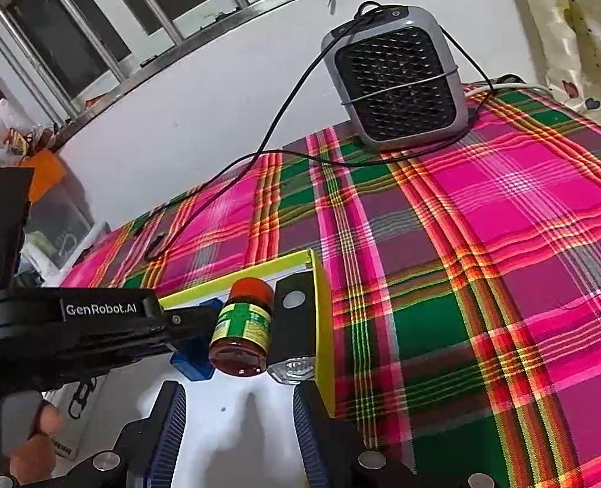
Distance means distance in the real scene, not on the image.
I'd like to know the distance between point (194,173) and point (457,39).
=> Around 61.6 cm, point to point.
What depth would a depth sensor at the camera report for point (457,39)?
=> Maybe 60.3 cm.
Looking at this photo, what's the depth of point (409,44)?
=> Point (409,44) sits about 28.7 cm away.
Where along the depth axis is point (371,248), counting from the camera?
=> Point (371,248) sits about 25.4 cm away.
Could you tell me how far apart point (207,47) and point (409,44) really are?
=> Estimated: 45.9 cm.
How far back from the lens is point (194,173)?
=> Around 73.7 cm.
